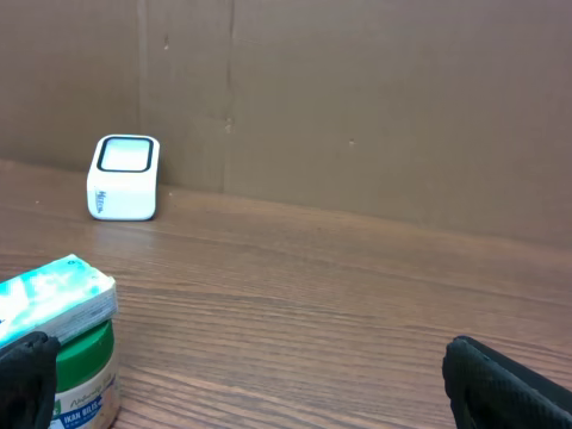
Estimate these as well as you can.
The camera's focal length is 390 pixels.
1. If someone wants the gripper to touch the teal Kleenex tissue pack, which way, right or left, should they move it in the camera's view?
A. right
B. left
B
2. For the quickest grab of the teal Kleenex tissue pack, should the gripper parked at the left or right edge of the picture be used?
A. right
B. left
B
